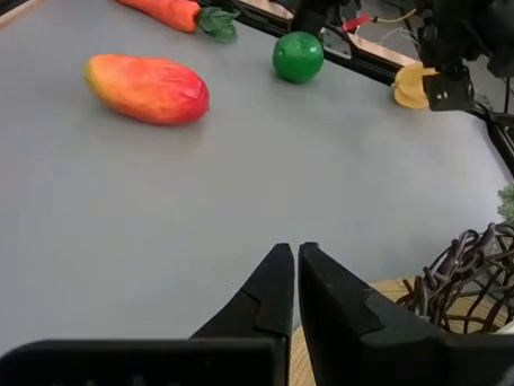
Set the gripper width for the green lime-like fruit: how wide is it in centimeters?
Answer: 6.8 cm, roughly.
